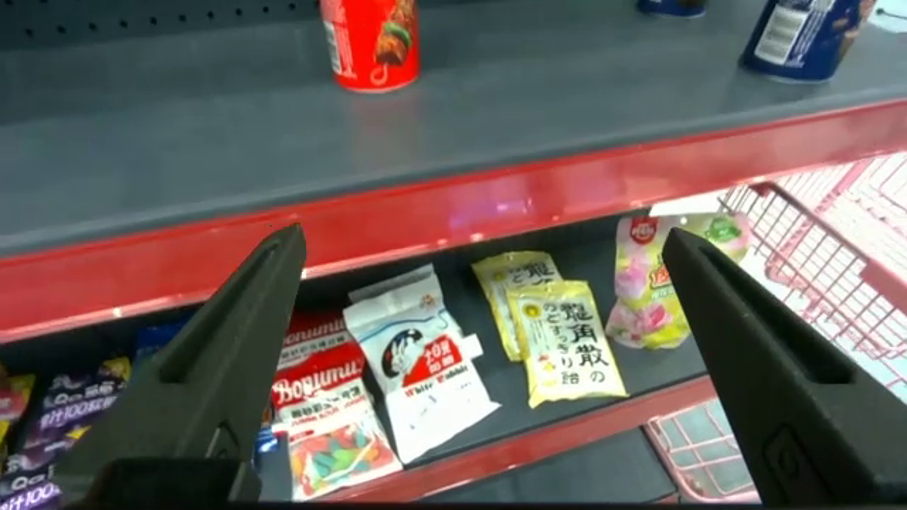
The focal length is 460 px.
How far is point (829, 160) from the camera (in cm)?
33.2
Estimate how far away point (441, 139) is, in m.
0.286
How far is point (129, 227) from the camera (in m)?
0.233
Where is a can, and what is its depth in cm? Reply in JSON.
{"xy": [370, 26], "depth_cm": 30.8}
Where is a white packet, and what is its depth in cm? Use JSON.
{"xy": [404, 330], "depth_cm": 63.4}
